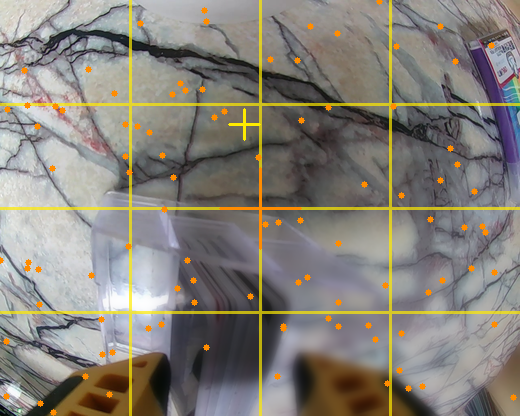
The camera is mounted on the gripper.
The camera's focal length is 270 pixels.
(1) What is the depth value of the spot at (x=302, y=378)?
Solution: 7.6 cm.
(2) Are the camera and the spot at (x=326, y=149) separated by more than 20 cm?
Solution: No.
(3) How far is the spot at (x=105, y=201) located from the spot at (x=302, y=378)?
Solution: 12.1 cm.
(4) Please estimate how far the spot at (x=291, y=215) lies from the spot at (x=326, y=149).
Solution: 3.8 cm.
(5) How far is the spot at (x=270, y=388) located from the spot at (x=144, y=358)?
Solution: 13.0 cm.
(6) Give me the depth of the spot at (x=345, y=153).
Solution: 12.7 cm.
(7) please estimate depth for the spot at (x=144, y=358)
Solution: 7.8 cm.
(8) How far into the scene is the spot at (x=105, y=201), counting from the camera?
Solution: 13.0 cm.
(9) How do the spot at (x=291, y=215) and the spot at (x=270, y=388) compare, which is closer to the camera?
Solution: The spot at (x=291, y=215).
